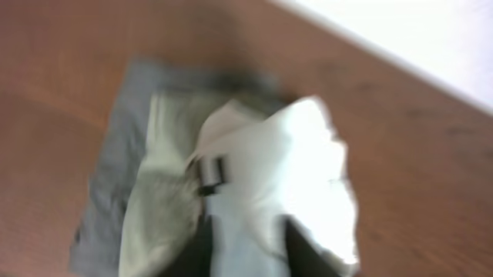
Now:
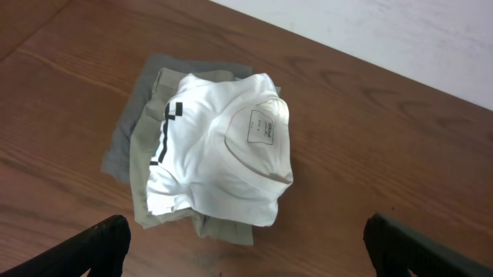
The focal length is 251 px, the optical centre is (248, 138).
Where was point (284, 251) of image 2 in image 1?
out of view
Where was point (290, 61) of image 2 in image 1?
[321, 71]
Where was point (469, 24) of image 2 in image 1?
out of view
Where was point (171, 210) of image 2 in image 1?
out of view
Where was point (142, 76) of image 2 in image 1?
[124, 100]
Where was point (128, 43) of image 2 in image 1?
[99, 41]
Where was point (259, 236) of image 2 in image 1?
out of view
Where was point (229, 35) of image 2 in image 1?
[243, 30]
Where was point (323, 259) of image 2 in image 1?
out of view
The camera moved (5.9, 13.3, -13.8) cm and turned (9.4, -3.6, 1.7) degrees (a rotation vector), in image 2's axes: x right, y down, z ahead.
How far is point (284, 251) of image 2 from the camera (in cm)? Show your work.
Same point in image 1: out of view, so can't triangulate
Estimated depth ~ 41.4 cm
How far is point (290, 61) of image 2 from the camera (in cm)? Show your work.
Same point in image 1: (321, 71)
Lens distortion: small
With the camera's turn undone = (321, 71) rotated by (-9.4, 3.6, -1.7) degrees = (335, 110)
Shift in y = 110 - 61 = 49 px
Pixels from centre = 110 - 138 = -28 px
Depth = (focal length * move down - pixels from centre * move ahead) / shift = (251 * 13.3 - (-28) * (-13.8)) / 49 = (3338.3 - 386.4) / 49 = 2951.9 / 49 = 60.2 cm
